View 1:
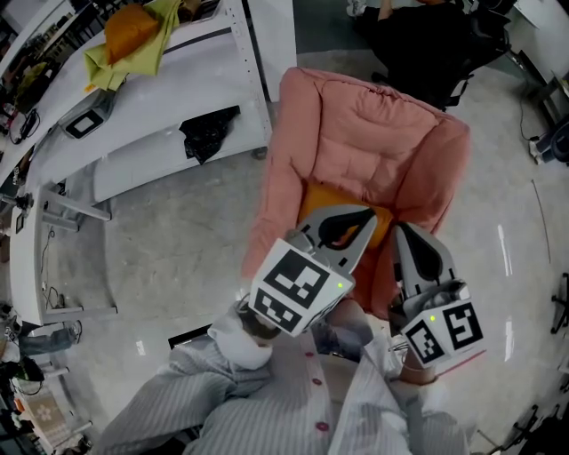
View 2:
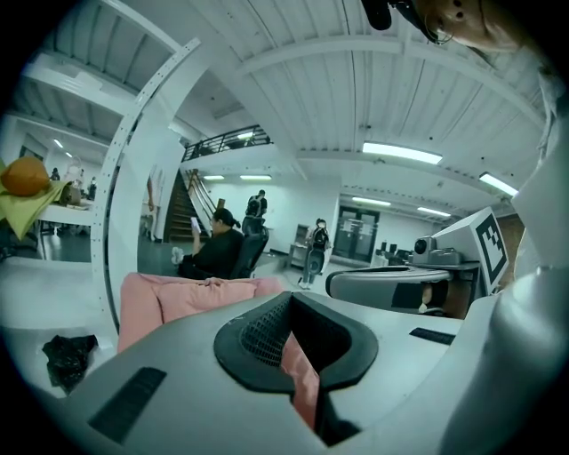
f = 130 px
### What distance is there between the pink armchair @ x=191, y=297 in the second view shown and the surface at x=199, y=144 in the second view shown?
Approx. 565 cm

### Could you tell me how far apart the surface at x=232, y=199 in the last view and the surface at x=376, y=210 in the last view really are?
Approx. 495 cm

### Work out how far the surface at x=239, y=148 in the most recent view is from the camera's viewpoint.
Approx. 324 cm

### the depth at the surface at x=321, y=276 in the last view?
Approx. 337 cm

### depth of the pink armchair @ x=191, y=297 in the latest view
Approx. 36 cm

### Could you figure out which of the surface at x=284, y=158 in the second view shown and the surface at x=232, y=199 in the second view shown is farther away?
The surface at x=232, y=199 in the second view shown

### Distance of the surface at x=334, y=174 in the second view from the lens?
Approx. 338 cm

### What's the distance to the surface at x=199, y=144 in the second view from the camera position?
Approx. 392 cm

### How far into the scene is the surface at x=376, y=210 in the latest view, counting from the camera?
Approx. 412 cm

